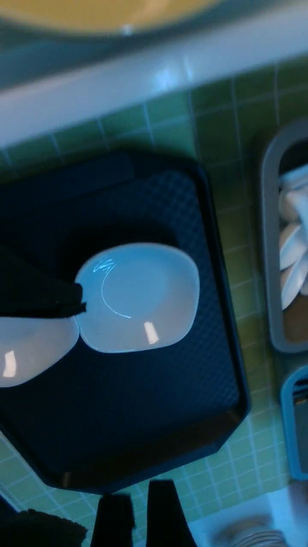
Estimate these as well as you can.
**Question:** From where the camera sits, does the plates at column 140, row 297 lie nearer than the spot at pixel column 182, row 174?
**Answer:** no

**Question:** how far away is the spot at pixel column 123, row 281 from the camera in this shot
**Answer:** around 401 mm

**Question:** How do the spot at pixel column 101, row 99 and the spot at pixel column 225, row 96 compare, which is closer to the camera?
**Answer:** the spot at pixel column 101, row 99

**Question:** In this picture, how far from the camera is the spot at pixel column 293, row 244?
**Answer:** around 369 mm

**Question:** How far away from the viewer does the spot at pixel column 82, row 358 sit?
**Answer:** around 444 mm

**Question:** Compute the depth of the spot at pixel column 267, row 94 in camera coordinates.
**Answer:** around 347 mm

